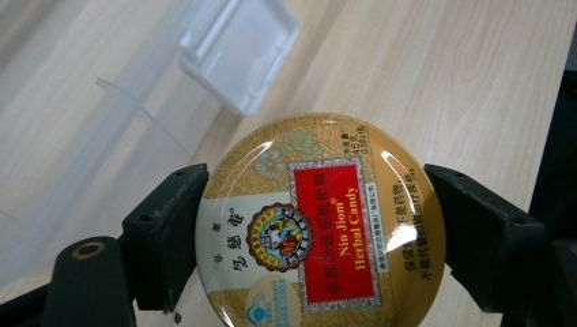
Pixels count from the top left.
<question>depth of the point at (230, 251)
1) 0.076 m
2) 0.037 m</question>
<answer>1)</answer>
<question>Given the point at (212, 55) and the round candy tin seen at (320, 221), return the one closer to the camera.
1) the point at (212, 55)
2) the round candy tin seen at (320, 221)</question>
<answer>2)</answer>
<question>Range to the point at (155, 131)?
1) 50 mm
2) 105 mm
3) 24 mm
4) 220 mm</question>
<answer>4)</answer>
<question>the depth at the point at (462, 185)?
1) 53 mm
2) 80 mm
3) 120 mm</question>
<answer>2)</answer>
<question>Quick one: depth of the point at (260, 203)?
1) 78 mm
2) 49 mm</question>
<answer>1)</answer>
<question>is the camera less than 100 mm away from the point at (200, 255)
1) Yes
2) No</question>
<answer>1)</answer>
